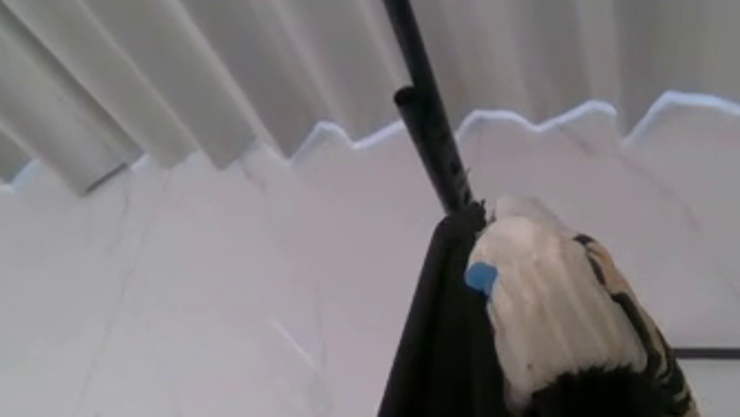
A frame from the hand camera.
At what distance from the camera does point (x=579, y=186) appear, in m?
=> 1.43 metres
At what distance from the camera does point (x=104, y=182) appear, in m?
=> 1.88 metres
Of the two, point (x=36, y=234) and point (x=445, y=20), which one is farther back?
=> point (x=36, y=234)
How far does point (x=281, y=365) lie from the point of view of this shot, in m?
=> 1.40 metres
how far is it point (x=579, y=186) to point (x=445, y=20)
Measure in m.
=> 0.42 metres
